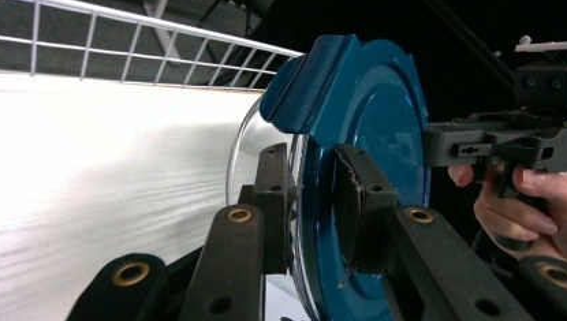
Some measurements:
From the lens, the lid located at column 399, row 131 is about 7.6 inches away.
From the lens, the surface at column 122, row 247 is about 12.6 inches away.
From the lens, the surface at column 530, row 234 is about 8.9 inches away.
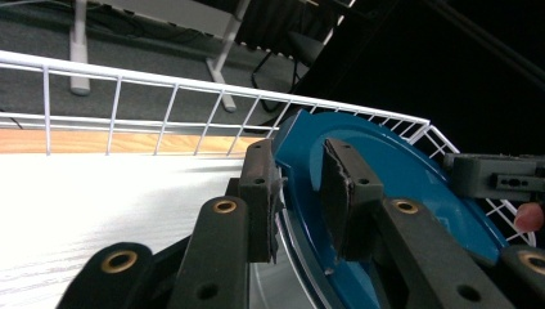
From the lens, the surface at column 190, row 23 is about 61.7 inches away.
From the lens, the surface at column 486, row 197 is about 6.2 inches away.
From the lens, the surface at column 98, row 191 is about 13.0 inches away.
